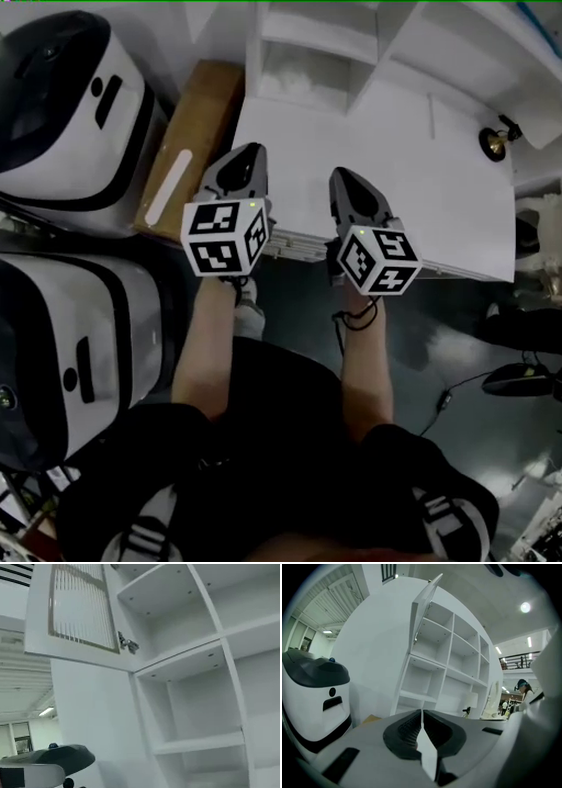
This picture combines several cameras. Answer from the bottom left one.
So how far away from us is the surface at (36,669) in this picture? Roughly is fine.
Around 2929 mm
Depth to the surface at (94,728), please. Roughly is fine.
Around 1002 mm
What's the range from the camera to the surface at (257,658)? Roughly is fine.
Around 513 mm
